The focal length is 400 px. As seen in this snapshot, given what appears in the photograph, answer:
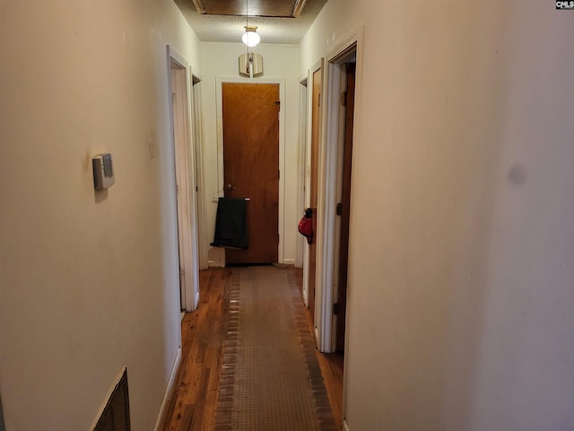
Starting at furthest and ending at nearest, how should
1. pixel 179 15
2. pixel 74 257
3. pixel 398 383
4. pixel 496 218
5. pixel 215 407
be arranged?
pixel 179 15 → pixel 215 407 → pixel 398 383 → pixel 74 257 → pixel 496 218

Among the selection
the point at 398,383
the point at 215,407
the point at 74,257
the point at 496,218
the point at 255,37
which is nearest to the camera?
the point at 496,218

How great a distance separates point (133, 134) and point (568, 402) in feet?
5.39

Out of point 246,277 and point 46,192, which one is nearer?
point 46,192

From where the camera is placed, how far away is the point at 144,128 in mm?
1872

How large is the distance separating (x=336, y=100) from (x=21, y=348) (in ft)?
7.09

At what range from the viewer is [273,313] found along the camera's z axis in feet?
11.6

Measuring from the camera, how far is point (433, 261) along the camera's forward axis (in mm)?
1110

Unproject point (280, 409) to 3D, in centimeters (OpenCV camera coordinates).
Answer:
(-4, 114, 236)

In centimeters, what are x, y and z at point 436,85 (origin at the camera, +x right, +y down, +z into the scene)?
(40, -35, 108)

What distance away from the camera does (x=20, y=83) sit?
840 mm

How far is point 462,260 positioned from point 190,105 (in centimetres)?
296

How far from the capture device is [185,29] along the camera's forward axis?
3092 mm

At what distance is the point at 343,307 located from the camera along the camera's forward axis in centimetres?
285

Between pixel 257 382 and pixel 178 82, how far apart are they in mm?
2256

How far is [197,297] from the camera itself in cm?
369

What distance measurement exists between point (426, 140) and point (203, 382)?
85.1 inches

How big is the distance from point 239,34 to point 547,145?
3460 mm

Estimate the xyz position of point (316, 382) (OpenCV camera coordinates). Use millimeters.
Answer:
(190, 1082, 2611)

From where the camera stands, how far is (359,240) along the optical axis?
6.02 feet

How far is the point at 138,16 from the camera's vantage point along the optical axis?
69.7 inches

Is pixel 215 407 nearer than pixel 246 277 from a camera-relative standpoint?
Yes

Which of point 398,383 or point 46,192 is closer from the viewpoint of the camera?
point 46,192
